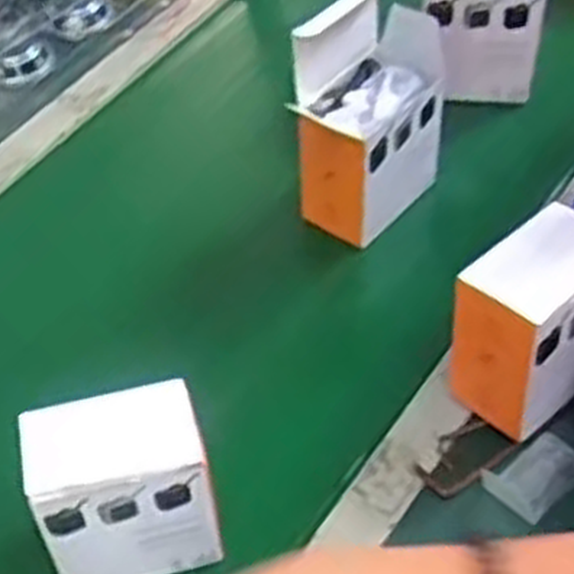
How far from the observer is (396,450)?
0.695m

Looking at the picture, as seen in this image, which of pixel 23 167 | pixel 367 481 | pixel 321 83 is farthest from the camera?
pixel 23 167

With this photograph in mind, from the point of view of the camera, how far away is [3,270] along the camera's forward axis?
86.4 cm

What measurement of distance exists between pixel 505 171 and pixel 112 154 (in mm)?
372

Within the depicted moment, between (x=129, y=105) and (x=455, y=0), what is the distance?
0.289 meters

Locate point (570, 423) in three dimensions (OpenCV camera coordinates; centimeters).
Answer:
(19.1, 9.3, 71.2)

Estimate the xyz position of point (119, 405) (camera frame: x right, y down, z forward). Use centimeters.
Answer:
(-9.7, 6.9, 60.3)

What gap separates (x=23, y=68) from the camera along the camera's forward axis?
0.984 meters

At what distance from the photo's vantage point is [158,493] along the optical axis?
1.920 feet

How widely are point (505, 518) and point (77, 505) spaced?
0.269 metres

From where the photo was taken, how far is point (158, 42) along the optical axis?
1023 millimetres

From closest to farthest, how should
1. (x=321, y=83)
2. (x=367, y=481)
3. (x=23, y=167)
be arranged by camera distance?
(x=367, y=481) < (x=321, y=83) < (x=23, y=167)

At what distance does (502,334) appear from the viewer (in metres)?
0.653

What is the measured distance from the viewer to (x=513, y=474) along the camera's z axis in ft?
2.249

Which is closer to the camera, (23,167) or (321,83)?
(321,83)

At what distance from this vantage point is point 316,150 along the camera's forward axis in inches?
31.63

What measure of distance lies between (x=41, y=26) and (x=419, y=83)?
0.398 metres

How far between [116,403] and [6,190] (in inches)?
12.66

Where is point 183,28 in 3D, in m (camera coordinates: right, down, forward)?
(-0.101, -0.250, 1.032)

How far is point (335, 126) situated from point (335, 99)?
0.158 feet

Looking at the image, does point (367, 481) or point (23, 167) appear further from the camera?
point (23, 167)

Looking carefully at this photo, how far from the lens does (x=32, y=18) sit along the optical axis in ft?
3.243
